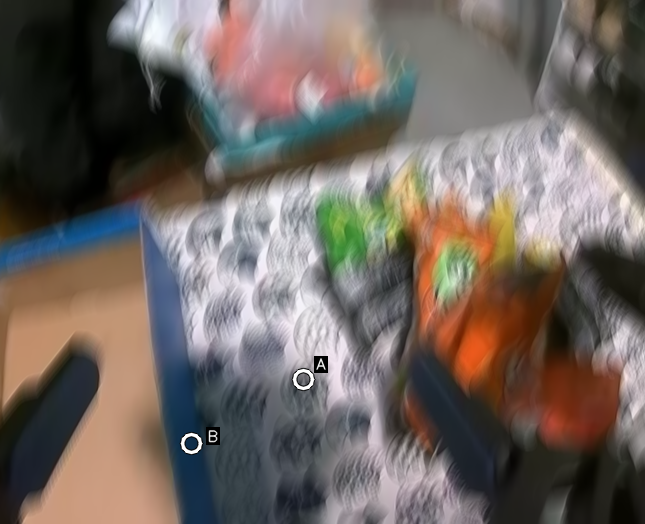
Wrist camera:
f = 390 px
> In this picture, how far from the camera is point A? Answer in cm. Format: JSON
{"estimate_cm": 31.7}
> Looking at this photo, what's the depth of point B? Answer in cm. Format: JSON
{"estimate_cm": 23.9}
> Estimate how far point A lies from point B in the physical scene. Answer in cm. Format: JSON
{"estimate_cm": 11.2}
